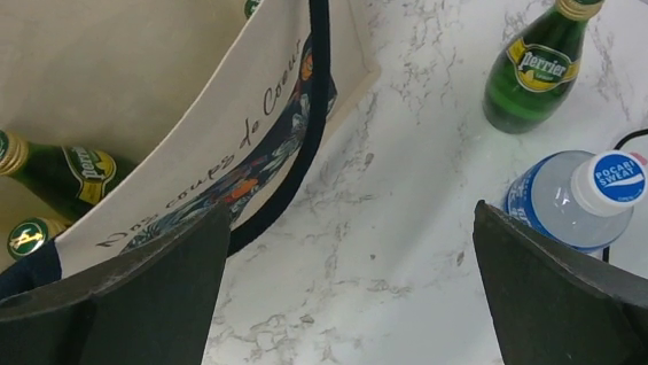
Is the list [the green Perrier bottle located at (x=71, y=178), the bottle cap located at (x=611, y=181)] already sorted by image x from smallest to largest, with x growing rightward?
=> Yes.
Reading this image like a line of Arabic text, which would you reach first, the bottle cap located at (x=611, y=181) or the green Perrier bottle located at (x=71, y=178)?
=> The bottle cap.
